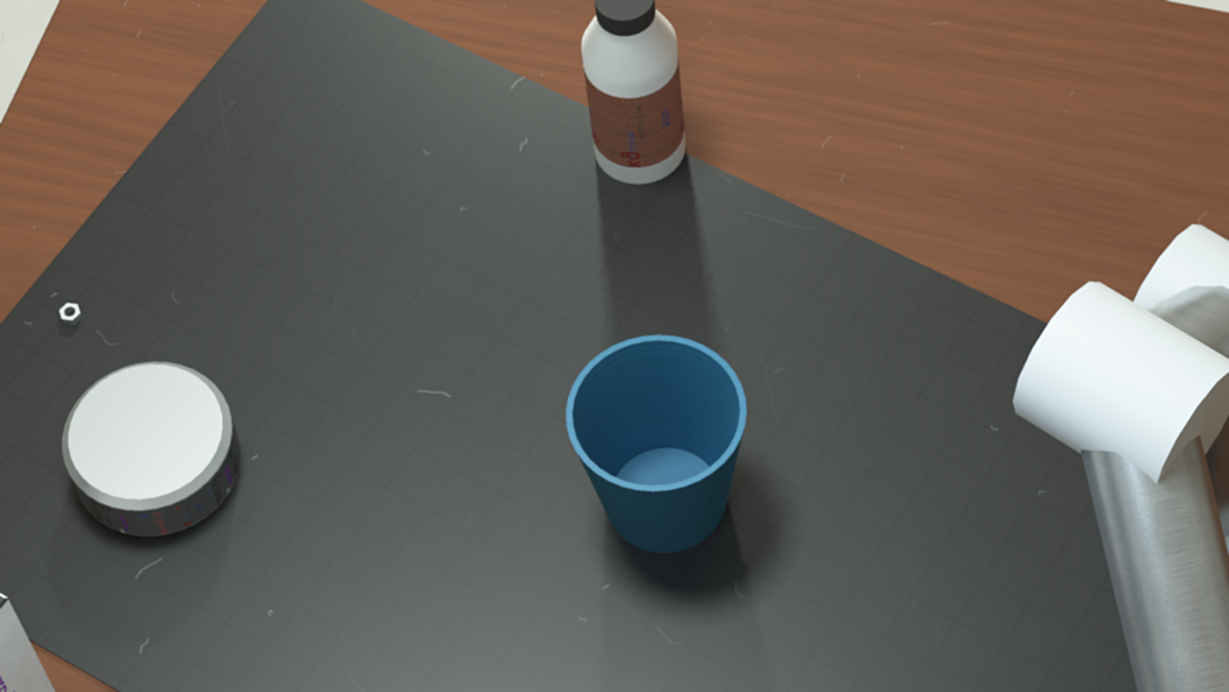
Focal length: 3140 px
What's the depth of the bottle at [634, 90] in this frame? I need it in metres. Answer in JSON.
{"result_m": 1.59}
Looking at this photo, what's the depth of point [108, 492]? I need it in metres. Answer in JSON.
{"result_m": 1.54}
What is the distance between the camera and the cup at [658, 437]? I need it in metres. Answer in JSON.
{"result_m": 1.56}
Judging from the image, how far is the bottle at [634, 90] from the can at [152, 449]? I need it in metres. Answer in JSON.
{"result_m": 0.30}
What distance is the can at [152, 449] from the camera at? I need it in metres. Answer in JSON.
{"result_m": 1.55}
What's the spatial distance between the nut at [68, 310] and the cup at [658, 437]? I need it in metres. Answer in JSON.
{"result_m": 0.32}
